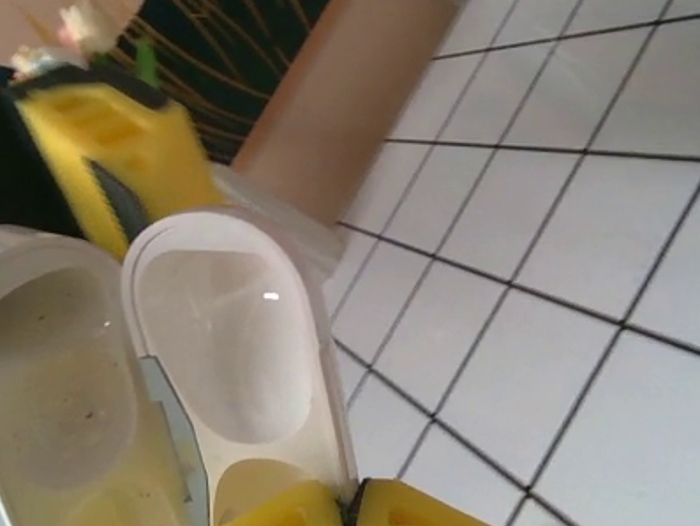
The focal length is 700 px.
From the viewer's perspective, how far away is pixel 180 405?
8.7cm

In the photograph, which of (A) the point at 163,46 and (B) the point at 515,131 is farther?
(A) the point at 163,46

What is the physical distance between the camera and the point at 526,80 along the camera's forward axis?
0.57 m

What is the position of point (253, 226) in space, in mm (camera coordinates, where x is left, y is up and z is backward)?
(10, 4, -74)

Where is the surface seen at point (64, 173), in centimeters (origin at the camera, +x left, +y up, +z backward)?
(6.2, 1.9, -15.1)

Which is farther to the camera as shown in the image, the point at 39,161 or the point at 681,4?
the point at 681,4

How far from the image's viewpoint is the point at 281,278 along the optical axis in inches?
3.01

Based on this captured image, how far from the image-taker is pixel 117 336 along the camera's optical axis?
0.09 meters

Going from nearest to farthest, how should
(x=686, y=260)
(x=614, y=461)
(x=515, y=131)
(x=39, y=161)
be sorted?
(x=39, y=161), (x=614, y=461), (x=686, y=260), (x=515, y=131)

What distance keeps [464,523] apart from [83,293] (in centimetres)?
5.4

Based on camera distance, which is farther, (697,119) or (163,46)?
(163,46)

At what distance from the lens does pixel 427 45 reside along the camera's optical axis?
0.81 metres

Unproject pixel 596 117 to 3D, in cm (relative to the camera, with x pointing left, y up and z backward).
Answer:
(-16.5, 9.7, -46.9)

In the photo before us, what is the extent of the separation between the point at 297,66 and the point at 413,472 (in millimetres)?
487

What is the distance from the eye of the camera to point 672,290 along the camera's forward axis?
35.1 cm

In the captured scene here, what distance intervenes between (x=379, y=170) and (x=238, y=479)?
63.4 cm

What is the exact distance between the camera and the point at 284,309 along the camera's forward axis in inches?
3.10

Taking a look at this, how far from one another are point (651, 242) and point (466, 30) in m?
0.40

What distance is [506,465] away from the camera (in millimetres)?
382

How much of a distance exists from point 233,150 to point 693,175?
1.639 ft

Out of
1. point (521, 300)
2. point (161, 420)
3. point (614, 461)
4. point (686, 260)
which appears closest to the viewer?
point (161, 420)

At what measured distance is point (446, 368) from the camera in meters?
0.47

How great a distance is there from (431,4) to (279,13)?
0.18m
